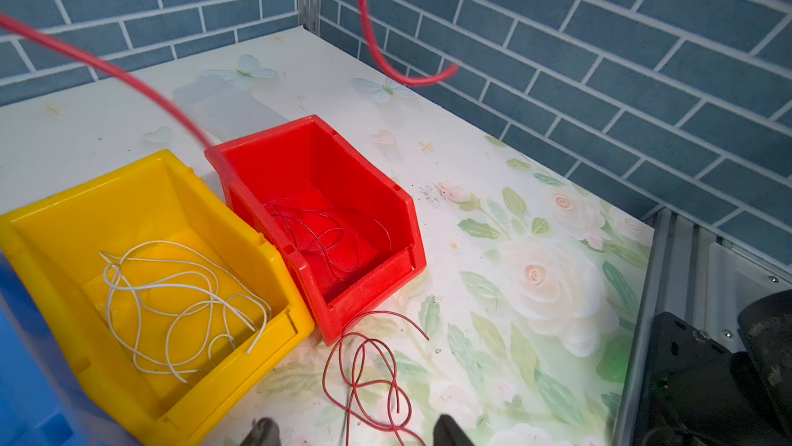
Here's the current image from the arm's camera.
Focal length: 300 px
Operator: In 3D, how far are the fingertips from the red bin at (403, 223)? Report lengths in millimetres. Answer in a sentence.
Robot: The red bin at (403, 223) sits 189 mm from the gripper's fingertips.
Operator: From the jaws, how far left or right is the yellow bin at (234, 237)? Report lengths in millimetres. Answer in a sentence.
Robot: Compared with the fingertips, the yellow bin at (234, 237) sits off to the side by 89 mm left.
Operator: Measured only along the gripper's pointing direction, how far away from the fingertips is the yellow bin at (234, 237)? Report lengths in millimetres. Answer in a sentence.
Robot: Only counting the approach direction, the yellow bin at (234, 237) is forward of the fingertip plane by 139 mm.
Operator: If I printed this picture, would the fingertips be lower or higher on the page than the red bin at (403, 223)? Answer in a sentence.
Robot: The fingertips are lower in the picture.
